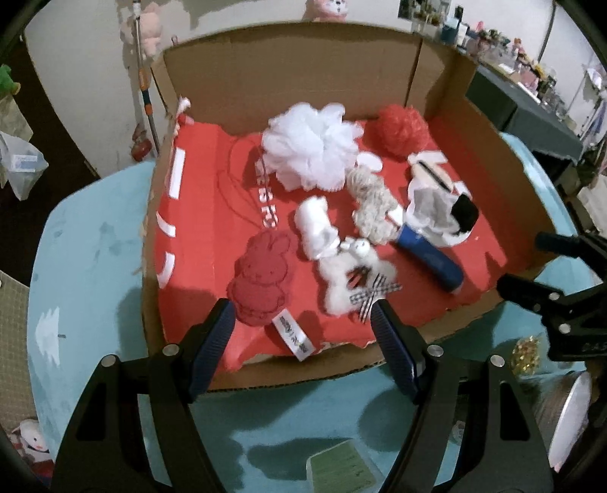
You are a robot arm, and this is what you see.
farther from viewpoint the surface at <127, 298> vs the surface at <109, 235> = surface at <109, 235>
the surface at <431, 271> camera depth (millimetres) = 179
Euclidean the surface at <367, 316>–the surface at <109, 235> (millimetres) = 283
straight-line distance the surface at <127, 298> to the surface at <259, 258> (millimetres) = 146
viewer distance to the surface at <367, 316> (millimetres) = 158
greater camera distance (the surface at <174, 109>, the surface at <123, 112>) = surface at <123, 112>
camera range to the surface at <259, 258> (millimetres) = 160
